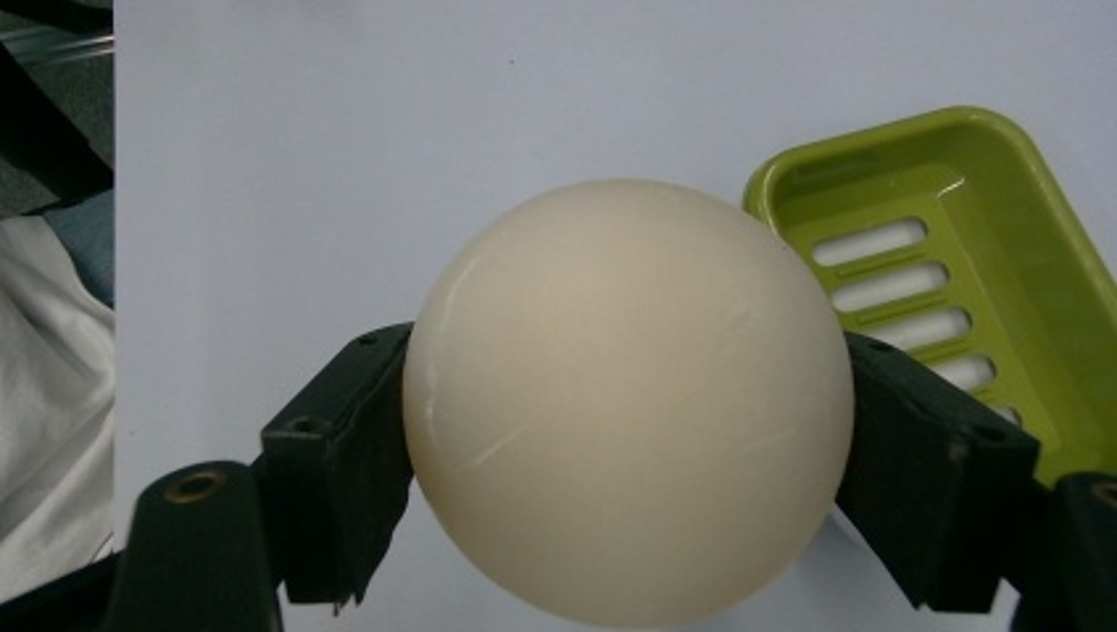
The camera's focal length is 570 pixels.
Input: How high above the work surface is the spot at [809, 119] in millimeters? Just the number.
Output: 0
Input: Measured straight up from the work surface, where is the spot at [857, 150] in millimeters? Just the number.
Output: 34
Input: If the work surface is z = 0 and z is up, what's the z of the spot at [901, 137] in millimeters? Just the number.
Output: 34
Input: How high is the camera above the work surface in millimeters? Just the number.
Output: 200
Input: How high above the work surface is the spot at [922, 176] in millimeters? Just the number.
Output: 16
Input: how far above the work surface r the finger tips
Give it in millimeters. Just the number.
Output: 89
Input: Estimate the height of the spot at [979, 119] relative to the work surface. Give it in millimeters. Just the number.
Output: 36
